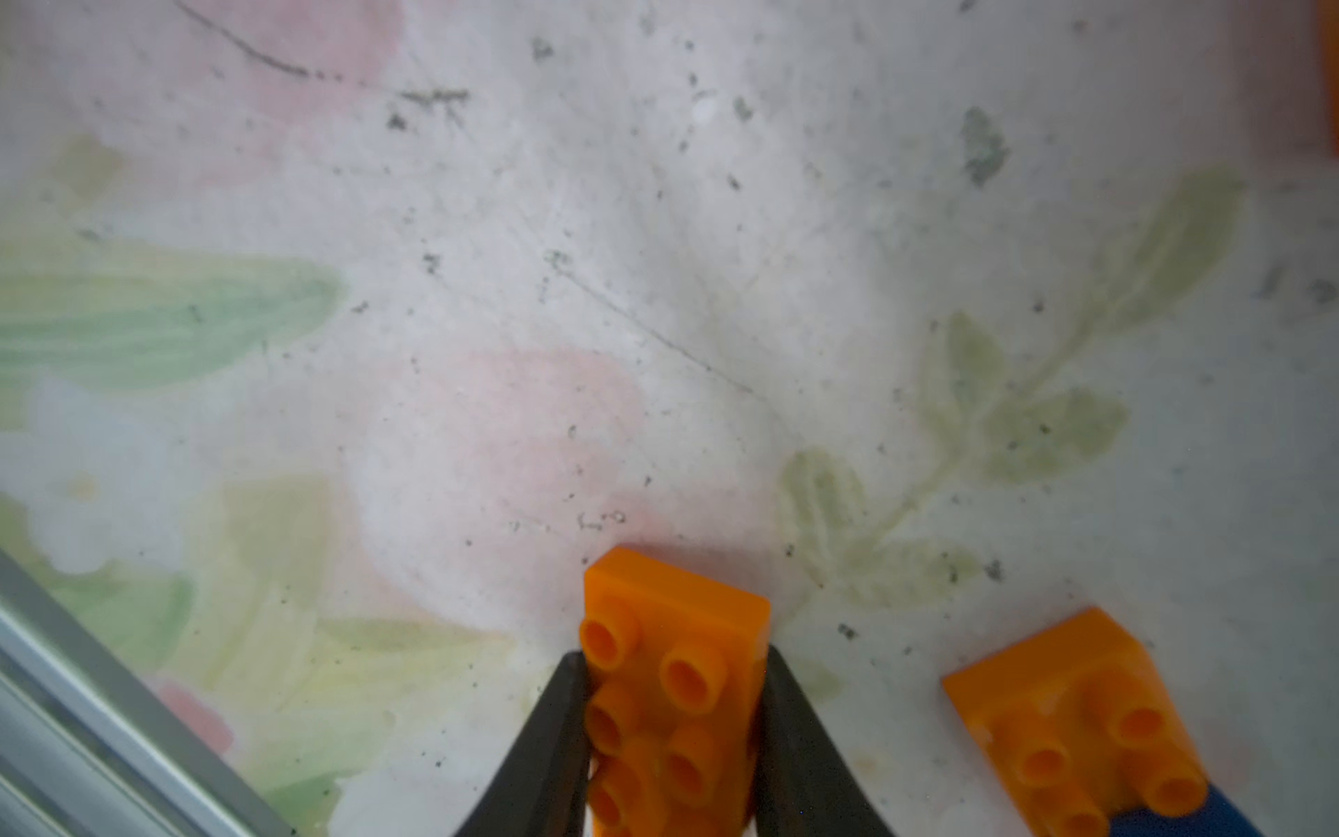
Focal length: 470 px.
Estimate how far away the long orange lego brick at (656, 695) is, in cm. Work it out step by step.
Physical size ≈ 2.9 cm
Endpoints: (593, 691), (756, 702)
Size in pixels = √((756 - 593)² + (702 - 691)²) = 163 px
Distance from the camera = focal length · physical size / size in pixels = 470 · 2.9 / 163 = 8.4 cm
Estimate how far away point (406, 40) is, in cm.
7.1
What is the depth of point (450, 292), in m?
0.081
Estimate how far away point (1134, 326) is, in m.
0.074
